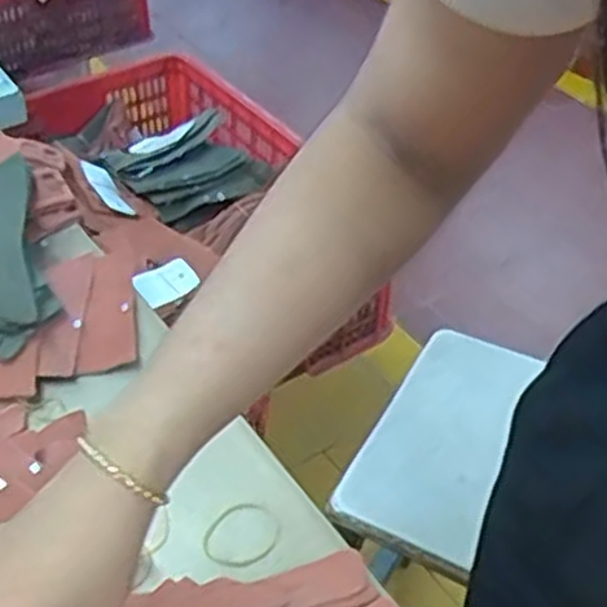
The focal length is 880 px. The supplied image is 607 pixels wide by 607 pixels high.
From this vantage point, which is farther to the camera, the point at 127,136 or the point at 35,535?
the point at 127,136

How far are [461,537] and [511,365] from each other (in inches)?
8.40

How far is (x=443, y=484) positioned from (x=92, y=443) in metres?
0.539

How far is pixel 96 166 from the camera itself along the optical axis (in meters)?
1.157

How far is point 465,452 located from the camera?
2.915ft

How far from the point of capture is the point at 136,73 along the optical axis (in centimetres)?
138.1

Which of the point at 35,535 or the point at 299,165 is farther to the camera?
the point at 299,165

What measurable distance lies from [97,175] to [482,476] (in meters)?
0.610

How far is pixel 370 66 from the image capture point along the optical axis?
0.406m

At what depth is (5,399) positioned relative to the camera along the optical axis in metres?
0.630

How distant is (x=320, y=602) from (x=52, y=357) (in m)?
0.277

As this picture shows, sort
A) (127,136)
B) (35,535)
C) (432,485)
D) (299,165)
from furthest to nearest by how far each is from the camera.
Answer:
(127,136), (432,485), (299,165), (35,535)

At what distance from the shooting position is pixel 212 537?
56.3 cm

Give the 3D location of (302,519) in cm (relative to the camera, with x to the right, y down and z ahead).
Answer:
(-0.2, 13.7, 56.7)

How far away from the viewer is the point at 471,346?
3.210 feet

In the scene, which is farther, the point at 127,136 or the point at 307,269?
the point at 127,136

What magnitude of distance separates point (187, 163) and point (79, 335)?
0.539 meters

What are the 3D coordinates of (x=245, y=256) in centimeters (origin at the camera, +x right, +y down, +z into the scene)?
(-2.8, -2.2, 41.6)

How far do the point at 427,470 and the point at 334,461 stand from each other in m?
0.565

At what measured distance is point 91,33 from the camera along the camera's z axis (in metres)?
1.794

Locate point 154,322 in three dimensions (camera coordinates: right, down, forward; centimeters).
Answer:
(-12.0, 1.6, 70.6)

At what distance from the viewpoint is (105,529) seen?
1.249 feet

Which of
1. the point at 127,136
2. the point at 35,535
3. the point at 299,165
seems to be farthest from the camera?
the point at 127,136
